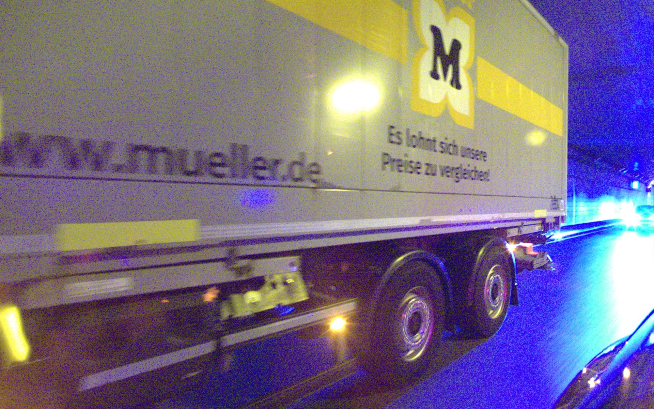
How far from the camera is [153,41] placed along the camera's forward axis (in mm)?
1280

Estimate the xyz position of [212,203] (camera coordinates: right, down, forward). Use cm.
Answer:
(-49, 1, 152)

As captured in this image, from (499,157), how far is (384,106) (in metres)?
1.94

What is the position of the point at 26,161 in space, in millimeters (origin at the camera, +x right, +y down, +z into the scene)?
(-1091, -139, 1246)

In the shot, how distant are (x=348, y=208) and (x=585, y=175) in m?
25.7

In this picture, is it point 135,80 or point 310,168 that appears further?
point 310,168

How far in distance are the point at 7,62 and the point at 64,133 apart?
282mm

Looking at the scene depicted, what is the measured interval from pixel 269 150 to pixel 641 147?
2707cm

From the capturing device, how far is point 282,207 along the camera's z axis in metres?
1.76

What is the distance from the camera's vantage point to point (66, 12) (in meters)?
1.13

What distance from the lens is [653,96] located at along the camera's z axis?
34.6 ft

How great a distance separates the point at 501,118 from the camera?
3.71m

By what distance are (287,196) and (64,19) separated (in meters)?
1.10

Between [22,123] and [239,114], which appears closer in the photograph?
[22,123]

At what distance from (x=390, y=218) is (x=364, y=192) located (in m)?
0.43

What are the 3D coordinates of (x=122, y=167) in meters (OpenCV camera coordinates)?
(-0.78, -0.13, 1.32)

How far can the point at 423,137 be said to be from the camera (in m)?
2.55

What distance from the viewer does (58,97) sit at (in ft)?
3.82

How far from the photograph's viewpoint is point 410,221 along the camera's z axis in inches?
99.6

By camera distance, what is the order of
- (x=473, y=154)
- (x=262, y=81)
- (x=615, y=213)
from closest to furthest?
1. (x=262, y=81)
2. (x=473, y=154)
3. (x=615, y=213)

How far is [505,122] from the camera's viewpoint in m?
3.82

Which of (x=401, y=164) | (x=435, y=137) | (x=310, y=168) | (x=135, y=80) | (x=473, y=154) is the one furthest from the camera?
(x=473, y=154)

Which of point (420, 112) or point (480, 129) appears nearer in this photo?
point (420, 112)
